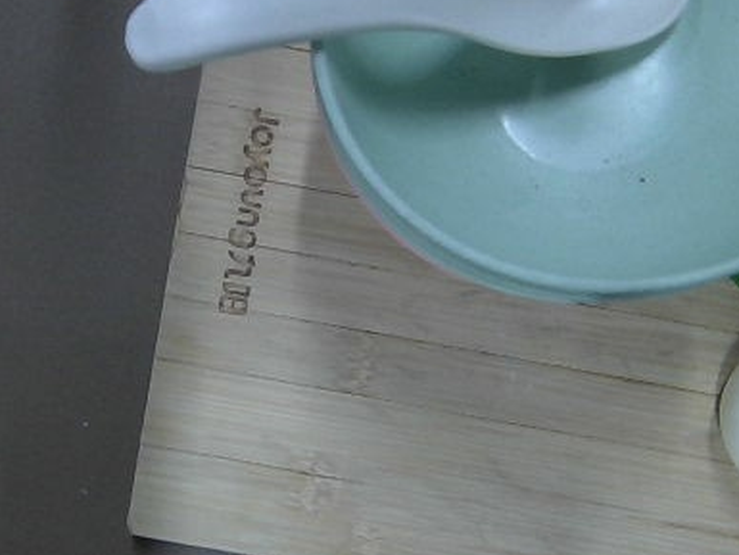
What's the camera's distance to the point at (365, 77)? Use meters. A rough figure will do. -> 0.23 m
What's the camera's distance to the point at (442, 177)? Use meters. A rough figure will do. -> 0.25 m
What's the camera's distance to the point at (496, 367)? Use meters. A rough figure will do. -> 0.32 m
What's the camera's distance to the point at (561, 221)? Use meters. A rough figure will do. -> 0.25 m
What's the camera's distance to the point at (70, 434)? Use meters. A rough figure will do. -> 0.32 m
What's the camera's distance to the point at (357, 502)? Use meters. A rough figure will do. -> 0.32 m
